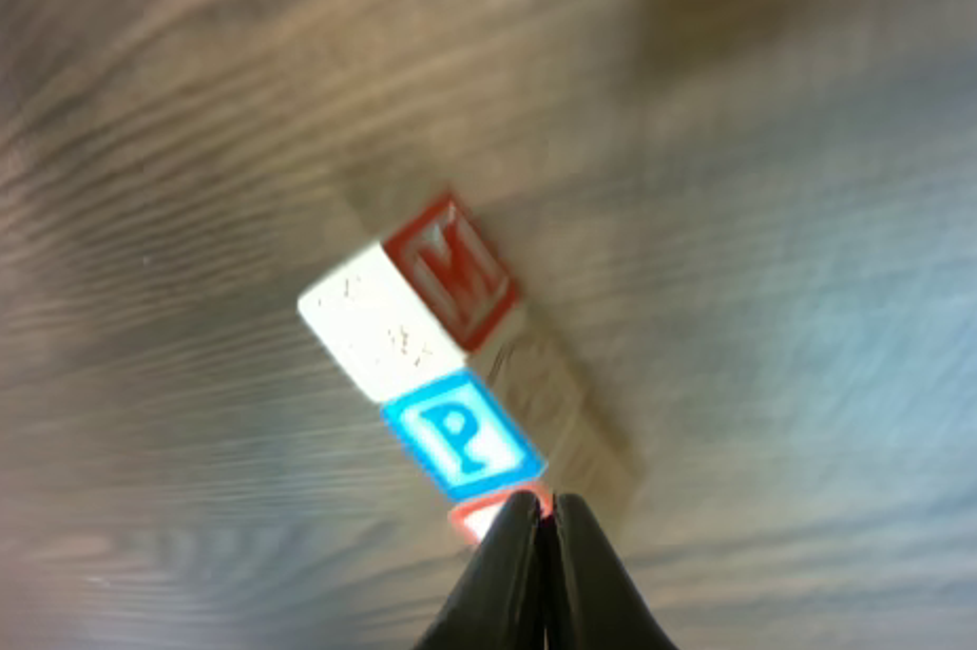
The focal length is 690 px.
The pale whitish block @ column 376, row 328 — how wide is it in reality?
Approx. 3.0 centimetres
